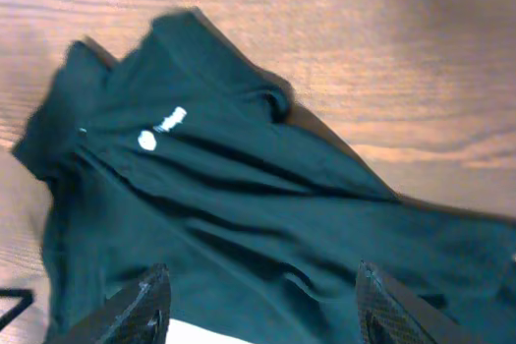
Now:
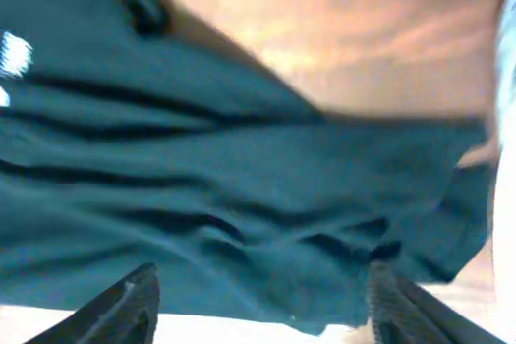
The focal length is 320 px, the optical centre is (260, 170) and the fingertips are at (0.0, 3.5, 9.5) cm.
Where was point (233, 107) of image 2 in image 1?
[325, 181]
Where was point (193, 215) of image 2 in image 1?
[276, 262]
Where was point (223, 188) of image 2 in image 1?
[306, 244]
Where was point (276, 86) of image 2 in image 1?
[363, 171]
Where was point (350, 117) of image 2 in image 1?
[422, 203]
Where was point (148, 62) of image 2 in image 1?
[269, 138]
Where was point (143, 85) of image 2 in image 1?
[261, 153]
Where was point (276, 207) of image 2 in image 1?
[349, 268]
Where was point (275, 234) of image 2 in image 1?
[343, 290]
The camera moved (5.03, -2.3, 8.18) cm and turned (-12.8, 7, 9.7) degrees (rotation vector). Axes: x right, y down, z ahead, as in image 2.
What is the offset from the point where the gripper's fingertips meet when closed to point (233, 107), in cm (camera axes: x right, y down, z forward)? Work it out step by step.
Same point in image 1: (325, 181)
Lens distortion: small
Without the rotation = (325, 181) rotated by (12.8, -7, -9.7) degrees = (281, 102)
Parallax in x = 281 - 233 = 48 px
Pixels from centre = 281 - 260 = 21 px
Depth = (focal length * move right - pixels from centre * move ahead) / parallax = (320 * 5.03 - 21 * 8.18) / 48 = (1609.6 - 171.78) / 48 = 1437.82 / 48 = 30.0 cm
Right of the camera = (x - centre x) * depth / focal length = (233 - 260) * 30.0 / 320 = -2.5 cm
Down from the camera = (y - centre y) * depth / focal length = (107 - 170) * 30.0 / 320 = -5.9 cm
Offset = (right, down, depth) - fingertips = (-2.5, -5.9, 30.0) - (0.0, 3.5, 9.5) = (-2.5, -9.4, 20.5) cm
Between the fingers? no
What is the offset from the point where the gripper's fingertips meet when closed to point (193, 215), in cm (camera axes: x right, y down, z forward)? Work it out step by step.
Same point in image 1: (276, 262)
Lens distortion: small
Without the rotation = (276, 262) rotated by (12.8, -7, -9.7) degrees = (246, 188)
Parallax in x = 246 - 193 = 53 px
Pixels from centre = 246 - 260 = -14 px
Depth = (focal length * move right - pixels from centre * move ahead) / parallax = (320 * 5.03 - (-14) * 8.18) / 53 = (1609.6 - (-114.52)) / 53 = 1724.12 / 53 = 32.5 cm
Right of the camera = (x - centre x) * depth / focal length = (193 - 260) * 32.5 / 320 = -6.8 cm
Down from the camera = (y - centre y) * depth / focal length = (215 - 170) * 32.5 / 320 = 4.6 cm
Offset = (right, down, depth) - fingertips = (-6.8, 4.6, 32.5) - (0.0, 3.5, 9.5) = (-6.8, 1.1, 23.0) cm
Between the fingers? no
